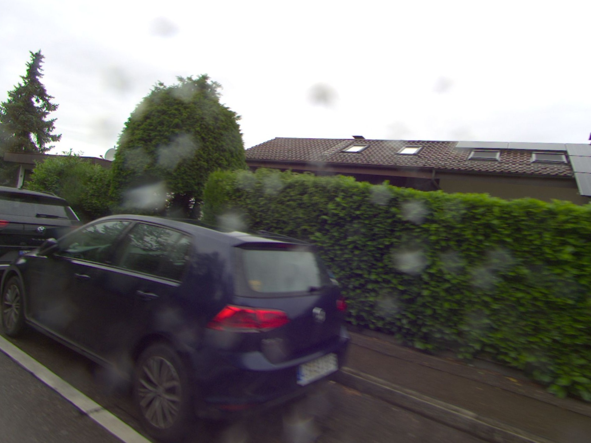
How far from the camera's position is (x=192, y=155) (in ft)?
28.2

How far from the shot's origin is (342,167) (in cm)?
1390

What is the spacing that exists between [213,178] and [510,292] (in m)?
5.39

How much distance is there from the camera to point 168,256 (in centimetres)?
281

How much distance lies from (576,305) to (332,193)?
11.0 feet

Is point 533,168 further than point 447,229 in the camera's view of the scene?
Yes

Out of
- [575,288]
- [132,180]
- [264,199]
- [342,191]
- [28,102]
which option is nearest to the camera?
[575,288]

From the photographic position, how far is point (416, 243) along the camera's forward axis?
4680 mm

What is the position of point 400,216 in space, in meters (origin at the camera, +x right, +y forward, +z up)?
(1.41, 4.81, 0.06)

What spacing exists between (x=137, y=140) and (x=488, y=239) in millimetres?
7560

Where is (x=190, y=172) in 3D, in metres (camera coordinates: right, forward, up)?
(-2.37, 8.42, 1.05)

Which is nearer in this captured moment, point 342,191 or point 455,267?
point 455,267

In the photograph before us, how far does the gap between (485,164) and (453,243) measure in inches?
334

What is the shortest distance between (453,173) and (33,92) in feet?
67.4

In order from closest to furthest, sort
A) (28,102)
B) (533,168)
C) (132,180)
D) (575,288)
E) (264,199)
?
(575,288) → (264,199) → (132,180) → (533,168) → (28,102)

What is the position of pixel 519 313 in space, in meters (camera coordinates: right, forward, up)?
(2.59, 4.03, -1.03)

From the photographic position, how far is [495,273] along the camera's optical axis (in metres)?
4.21

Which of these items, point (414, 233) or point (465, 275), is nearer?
point (465, 275)

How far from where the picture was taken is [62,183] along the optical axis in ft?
36.6

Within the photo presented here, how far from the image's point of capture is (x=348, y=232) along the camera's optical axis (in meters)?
5.35

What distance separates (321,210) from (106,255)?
3232 mm

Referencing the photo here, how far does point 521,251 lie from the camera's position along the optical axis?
4.09m

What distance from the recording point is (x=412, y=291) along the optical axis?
15.4 ft
